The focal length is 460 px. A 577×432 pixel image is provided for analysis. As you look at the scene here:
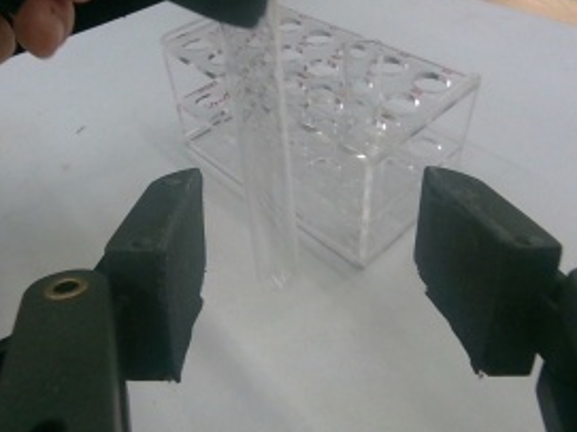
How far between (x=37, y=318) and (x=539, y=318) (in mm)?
78

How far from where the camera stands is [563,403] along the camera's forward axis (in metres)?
0.07

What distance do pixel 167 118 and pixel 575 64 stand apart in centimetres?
30.6

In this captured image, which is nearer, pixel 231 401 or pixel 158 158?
pixel 231 401

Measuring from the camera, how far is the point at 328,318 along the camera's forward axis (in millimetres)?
215

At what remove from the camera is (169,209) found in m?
0.09

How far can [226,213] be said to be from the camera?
26.4 cm

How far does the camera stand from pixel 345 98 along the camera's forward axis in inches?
8.33

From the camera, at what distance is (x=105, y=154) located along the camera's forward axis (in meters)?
0.31

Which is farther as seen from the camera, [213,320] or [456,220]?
[213,320]

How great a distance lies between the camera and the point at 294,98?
21.6cm

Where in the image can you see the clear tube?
(267,145)

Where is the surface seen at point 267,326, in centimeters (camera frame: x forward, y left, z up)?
(21.3, 1.0, -5.1)

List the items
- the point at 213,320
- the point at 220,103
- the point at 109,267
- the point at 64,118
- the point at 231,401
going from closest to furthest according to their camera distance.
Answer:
the point at 109,267, the point at 231,401, the point at 213,320, the point at 220,103, the point at 64,118

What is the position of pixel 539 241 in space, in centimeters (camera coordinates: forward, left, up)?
(7.4, -4.0, -0.4)

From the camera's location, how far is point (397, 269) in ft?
0.76

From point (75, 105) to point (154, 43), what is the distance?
0.10 m

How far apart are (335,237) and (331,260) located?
0.01m
